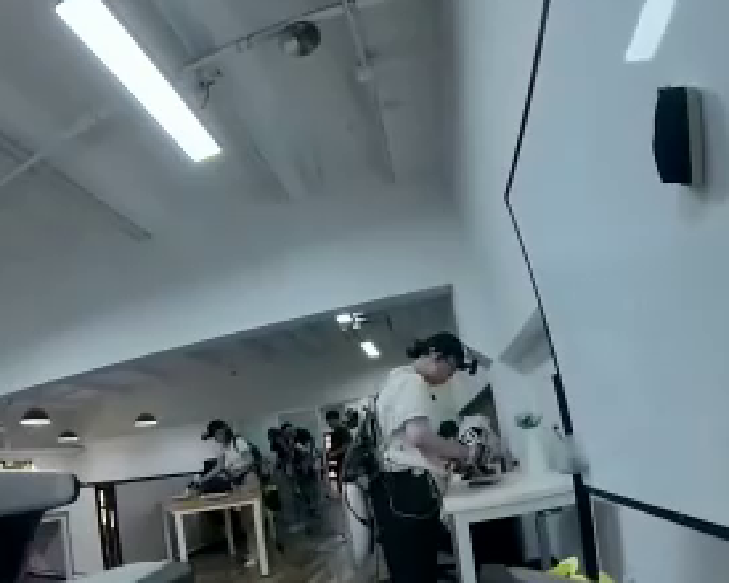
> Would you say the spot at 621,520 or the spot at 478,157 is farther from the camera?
The spot at 478,157.
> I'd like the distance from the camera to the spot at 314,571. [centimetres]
About 302 centimetres.
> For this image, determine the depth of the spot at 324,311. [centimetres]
About 327 centimetres.
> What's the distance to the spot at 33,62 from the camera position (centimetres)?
About 195 centimetres.
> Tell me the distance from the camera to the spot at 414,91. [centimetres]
About 263 centimetres.
